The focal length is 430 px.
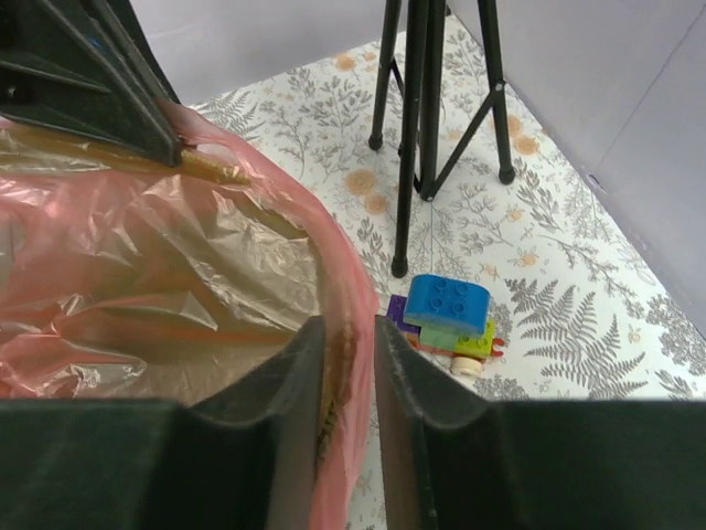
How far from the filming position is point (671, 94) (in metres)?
0.372

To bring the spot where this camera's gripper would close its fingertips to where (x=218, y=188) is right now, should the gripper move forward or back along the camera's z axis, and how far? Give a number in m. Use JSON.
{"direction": "forward", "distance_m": 0.028}

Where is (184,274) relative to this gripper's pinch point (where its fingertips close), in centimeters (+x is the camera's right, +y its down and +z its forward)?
(-6.7, -1.7, 2.7)

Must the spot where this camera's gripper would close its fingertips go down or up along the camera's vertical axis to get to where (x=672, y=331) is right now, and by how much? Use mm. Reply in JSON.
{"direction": "down", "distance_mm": 41}

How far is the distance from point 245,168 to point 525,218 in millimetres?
398

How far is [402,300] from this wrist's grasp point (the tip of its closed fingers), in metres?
0.244

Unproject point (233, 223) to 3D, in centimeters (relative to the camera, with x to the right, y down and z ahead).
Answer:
(-4.8, -1.9, 17.4)

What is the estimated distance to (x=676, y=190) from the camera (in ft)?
1.317

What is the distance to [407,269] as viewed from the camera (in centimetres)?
47.5

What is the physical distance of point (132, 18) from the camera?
0.601ft

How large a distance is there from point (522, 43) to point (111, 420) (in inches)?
24.75

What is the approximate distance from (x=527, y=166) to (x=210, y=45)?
0.486 m

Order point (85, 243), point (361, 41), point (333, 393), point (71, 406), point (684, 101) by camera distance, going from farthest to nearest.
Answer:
point (361, 41), point (684, 101), point (85, 243), point (333, 393), point (71, 406)

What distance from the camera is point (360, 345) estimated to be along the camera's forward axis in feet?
0.481

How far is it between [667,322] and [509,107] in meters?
0.321

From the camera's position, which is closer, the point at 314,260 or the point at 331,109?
the point at 314,260

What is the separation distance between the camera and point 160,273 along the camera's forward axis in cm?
17.8

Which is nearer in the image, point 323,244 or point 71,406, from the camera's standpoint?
point 71,406

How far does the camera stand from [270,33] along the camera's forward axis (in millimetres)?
654

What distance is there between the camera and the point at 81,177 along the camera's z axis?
188 mm

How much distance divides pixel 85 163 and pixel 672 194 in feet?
1.557

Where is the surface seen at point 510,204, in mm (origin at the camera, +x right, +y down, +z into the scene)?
(182, -76, 503)

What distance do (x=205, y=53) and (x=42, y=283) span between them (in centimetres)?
57.6

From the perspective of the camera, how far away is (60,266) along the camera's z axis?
0.183 m

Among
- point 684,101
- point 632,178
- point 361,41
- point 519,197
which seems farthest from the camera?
point 361,41

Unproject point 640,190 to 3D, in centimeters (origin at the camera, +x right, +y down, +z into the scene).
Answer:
(29.6, -8.2, 44.2)

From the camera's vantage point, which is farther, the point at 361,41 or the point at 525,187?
the point at 361,41
